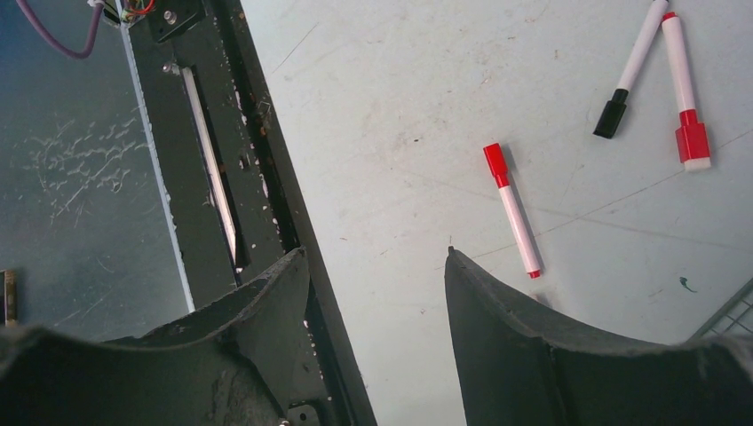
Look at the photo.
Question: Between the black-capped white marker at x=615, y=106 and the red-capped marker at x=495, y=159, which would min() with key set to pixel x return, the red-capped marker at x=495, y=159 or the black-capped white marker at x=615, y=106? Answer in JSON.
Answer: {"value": "the red-capped marker"}

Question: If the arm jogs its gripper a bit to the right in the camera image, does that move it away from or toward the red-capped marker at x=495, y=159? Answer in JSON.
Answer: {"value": "toward"}

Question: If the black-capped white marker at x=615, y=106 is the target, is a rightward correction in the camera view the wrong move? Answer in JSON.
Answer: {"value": "no"}

